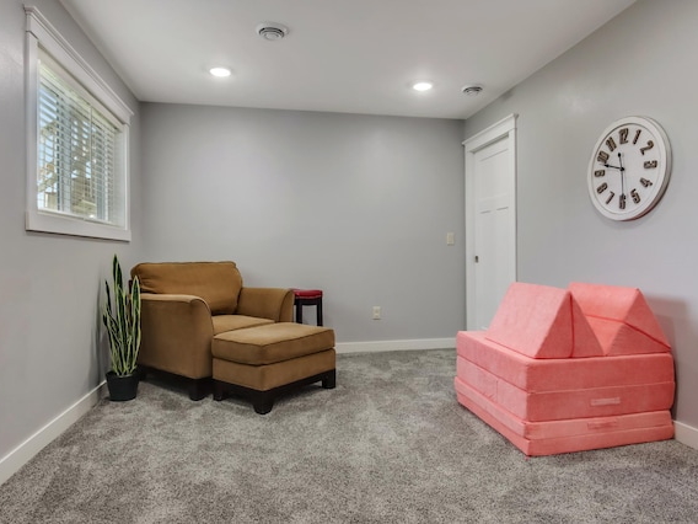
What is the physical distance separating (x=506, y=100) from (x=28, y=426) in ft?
11.9

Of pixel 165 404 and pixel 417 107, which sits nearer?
pixel 165 404

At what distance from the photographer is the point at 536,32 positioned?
8.36 ft

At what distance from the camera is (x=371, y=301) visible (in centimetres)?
407

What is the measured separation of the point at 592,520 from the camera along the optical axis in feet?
4.66

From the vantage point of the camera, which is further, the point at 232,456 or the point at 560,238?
the point at 560,238

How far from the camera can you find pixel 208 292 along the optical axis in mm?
3306

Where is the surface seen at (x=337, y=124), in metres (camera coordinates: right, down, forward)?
(-0.10, -1.25, 4.02)

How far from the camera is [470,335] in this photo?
248cm

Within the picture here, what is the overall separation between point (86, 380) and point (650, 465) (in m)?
2.86

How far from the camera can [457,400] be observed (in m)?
2.60

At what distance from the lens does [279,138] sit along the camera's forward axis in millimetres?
3931

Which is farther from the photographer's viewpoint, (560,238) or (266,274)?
(266,274)

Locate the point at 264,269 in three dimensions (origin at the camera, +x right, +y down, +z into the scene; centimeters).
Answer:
(-74, 7, 390)

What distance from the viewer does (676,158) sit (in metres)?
2.04

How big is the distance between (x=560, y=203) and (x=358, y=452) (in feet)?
6.63

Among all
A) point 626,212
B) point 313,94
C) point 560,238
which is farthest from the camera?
point 313,94

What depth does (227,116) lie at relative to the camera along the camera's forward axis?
12.6 ft

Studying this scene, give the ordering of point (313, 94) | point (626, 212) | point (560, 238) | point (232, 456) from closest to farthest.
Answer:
point (232, 456) < point (626, 212) < point (560, 238) < point (313, 94)

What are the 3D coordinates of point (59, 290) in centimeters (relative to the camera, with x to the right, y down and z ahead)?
(-144, 14, 223)

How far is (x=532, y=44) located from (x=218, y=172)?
261 centimetres

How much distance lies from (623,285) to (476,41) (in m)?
1.66

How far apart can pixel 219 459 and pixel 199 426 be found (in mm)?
434
